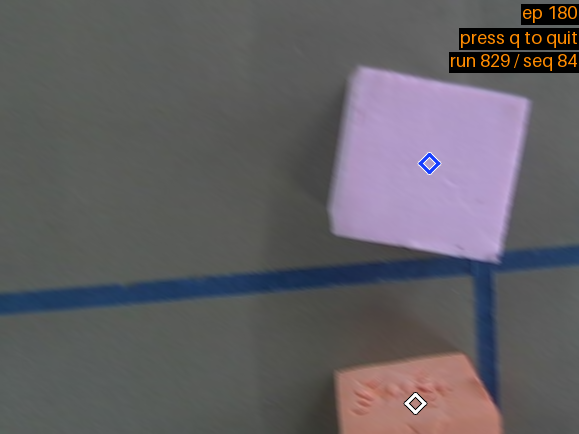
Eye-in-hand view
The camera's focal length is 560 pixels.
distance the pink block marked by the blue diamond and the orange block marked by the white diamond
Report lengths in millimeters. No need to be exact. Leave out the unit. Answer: 97
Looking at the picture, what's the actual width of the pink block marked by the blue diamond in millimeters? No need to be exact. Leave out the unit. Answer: 64
